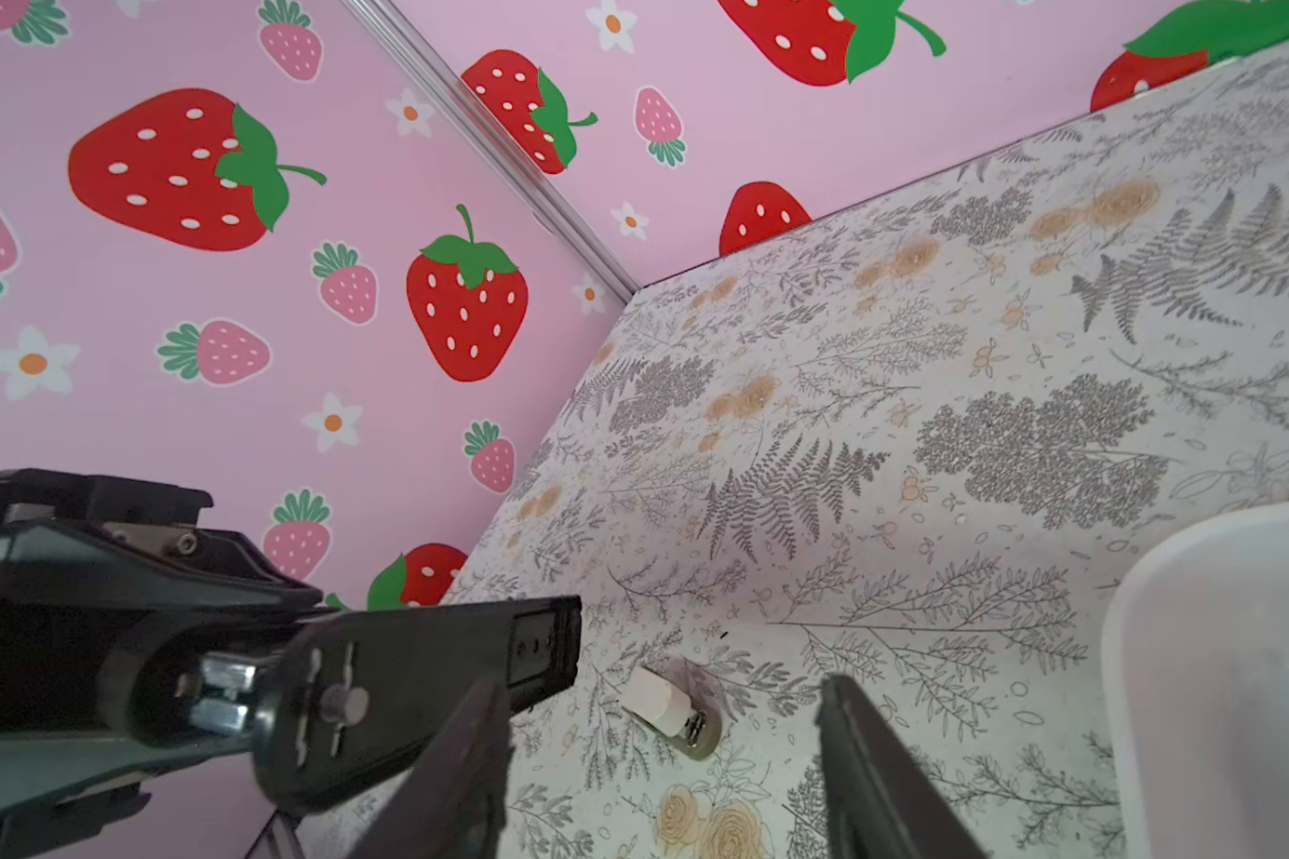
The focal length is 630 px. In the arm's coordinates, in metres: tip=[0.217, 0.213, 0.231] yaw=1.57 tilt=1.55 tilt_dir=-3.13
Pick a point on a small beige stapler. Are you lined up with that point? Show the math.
Small beige stapler: at (666, 708)
Spot straight below the gripper: below the picture
Error right in the picture ≈ -0.142 m
Error up in the picture ≈ 0.157 m
Picture right, in the arm's axes = (cos(yaw), sin(yaw)) = (cos(1.57), sin(1.57)) = (0.001, 1.000)
Picture up, in the arm's axes = (-sin(yaw), cos(yaw)) = (-1.000, 0.001)
Move = error right × picture right + error up × picture up = -0.142 × (0.001, 1.000) + 0.157 × (-1.000, 0.001) = (-0.157, -0.142) m
Target = tip + move = (0.217, 0.213) + (-0.157, -0.142) = (0.060, 0.071) m
Distance to move = √((-0.157)² + (-0.142)²) = 0.212 m
Lined up (within 0.02 m)? 0.212 ≥ 0.02, so no
